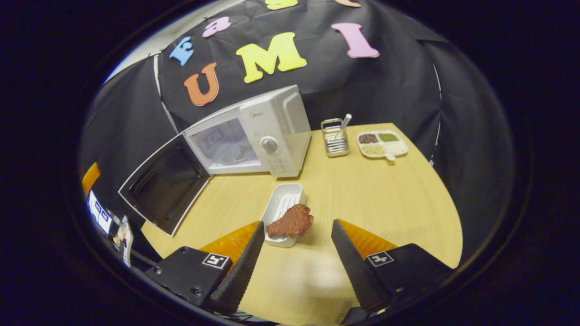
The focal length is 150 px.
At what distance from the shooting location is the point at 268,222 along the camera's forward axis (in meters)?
0.296

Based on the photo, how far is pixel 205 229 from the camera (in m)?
0.339

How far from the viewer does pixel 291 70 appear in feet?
1.906

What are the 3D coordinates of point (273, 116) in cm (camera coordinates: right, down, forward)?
(-4.3, -12.6, 30.0)

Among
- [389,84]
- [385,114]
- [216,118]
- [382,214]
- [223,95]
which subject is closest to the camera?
[382,214]

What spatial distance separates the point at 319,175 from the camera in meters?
0.425

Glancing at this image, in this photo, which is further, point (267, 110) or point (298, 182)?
point (298, 182)

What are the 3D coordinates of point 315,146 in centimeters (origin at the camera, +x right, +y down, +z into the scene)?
(9.3, -9.6, 57.9)

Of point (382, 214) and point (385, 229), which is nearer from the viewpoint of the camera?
point (385, 229)

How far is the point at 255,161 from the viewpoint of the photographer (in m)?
0.512

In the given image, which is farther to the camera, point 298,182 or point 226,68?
point 226,68

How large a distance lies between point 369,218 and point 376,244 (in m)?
0.205

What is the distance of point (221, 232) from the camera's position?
0.322m

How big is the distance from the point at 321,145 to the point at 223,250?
0.543m

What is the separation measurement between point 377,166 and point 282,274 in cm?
40.2

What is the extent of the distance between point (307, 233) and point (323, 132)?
0.392m

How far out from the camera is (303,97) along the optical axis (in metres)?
0.662

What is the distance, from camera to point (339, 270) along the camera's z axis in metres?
0.181

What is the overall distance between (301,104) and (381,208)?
0.467 metres

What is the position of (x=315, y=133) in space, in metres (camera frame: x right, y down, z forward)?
(0.112, -0.184, 0.676)

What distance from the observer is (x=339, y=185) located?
0.369m

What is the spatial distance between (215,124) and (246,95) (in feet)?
1.569

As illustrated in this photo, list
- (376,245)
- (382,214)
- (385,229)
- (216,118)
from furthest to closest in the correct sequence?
(216,118) → (382,214) → (385,229) → (376,245)
